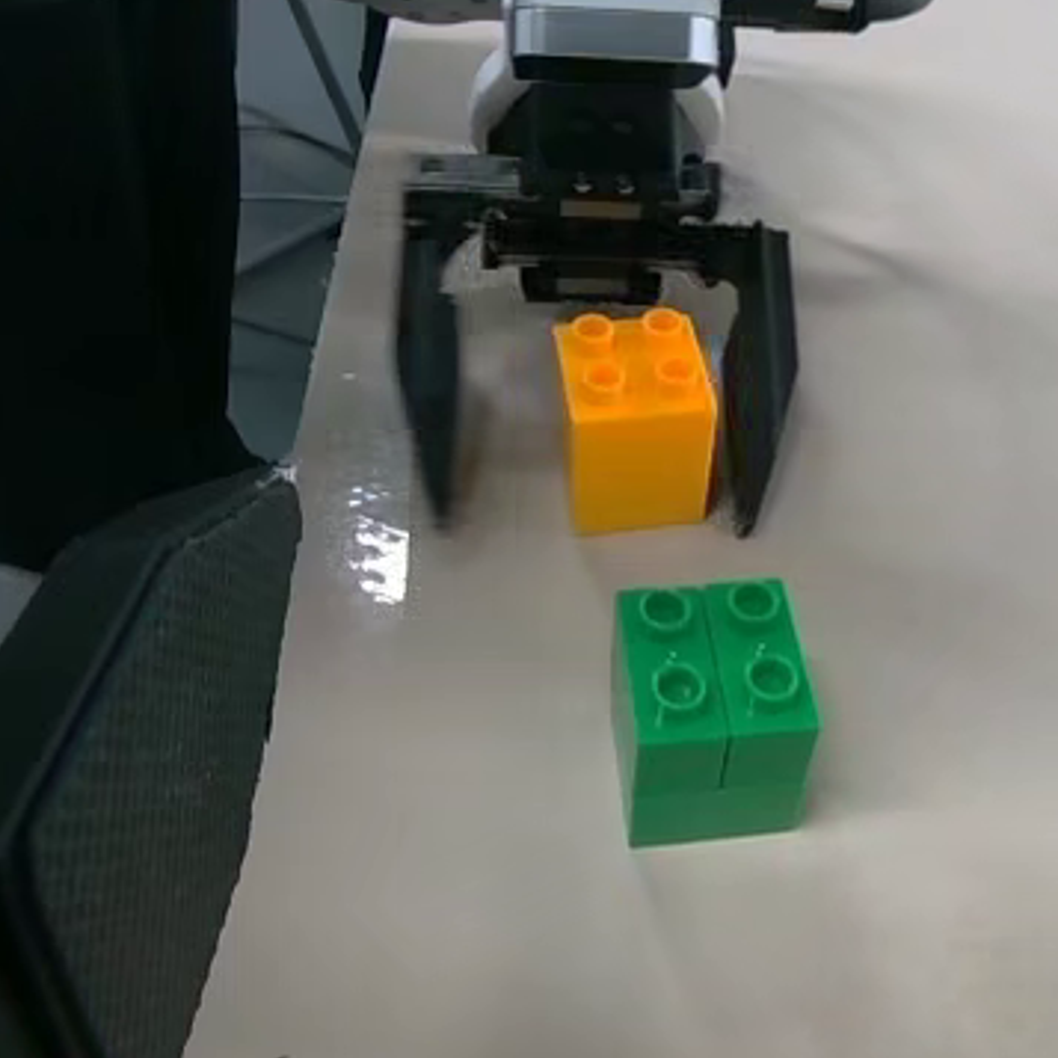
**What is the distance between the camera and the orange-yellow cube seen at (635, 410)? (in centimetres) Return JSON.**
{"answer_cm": 24.1}

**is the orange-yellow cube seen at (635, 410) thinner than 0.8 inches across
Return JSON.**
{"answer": false}

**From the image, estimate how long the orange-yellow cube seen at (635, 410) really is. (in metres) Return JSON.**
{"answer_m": 0.047}

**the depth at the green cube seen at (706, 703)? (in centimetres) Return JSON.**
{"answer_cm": 19.2}

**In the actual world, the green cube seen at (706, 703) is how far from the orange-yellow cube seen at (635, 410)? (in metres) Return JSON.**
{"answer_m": 0.069}

